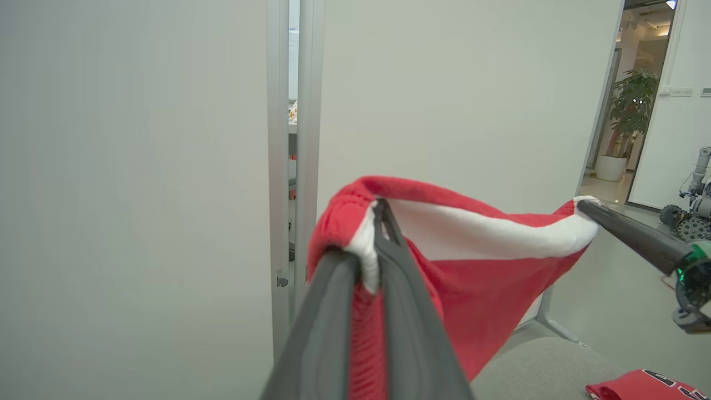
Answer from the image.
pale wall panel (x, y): (444, 83)
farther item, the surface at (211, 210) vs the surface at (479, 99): surface at (479, 99)
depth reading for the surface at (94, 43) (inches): 12.1
